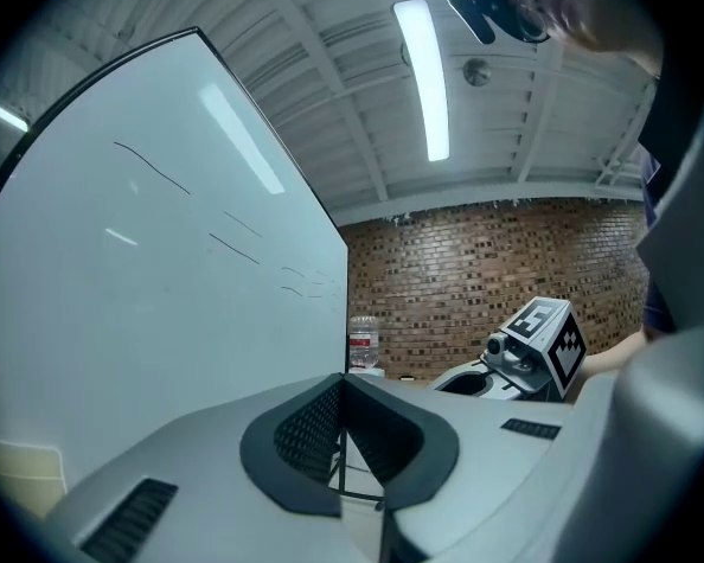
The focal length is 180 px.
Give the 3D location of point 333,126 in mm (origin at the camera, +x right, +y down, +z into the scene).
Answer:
(-154, -1472, 1358)

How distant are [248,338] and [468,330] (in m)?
1.730

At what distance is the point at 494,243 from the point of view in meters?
1.542

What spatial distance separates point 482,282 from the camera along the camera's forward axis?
4.945 feet

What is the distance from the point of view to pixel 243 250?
33.5 cm

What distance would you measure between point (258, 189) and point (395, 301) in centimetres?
159.9

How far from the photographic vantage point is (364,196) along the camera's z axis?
7.411ft

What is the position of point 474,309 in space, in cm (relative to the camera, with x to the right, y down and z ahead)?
(113.4, 26.5, 147.7)

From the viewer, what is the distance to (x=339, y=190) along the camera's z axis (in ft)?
7.263

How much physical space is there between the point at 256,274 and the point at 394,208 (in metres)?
2.044

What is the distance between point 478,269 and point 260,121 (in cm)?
193.3

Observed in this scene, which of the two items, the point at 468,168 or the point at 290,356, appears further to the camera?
the point at 468,168

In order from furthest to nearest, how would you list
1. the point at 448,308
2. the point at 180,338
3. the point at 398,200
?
1. the point at 398,200
2. the point at 448,308
3. the point at 180,338

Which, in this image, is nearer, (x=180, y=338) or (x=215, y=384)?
(x=180, y=338)

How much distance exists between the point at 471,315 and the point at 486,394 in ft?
5.445

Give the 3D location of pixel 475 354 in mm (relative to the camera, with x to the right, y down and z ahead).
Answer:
(1108, 656, 1371)

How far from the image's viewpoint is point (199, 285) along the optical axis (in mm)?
236

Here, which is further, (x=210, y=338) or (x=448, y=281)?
(x=448, y=281)

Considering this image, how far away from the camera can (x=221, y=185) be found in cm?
27.0

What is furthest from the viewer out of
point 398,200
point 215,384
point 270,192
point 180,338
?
point 398,200

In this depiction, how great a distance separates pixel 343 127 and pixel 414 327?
2.034 meters

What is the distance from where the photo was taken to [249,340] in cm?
33.6

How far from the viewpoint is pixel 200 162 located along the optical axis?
219 mm
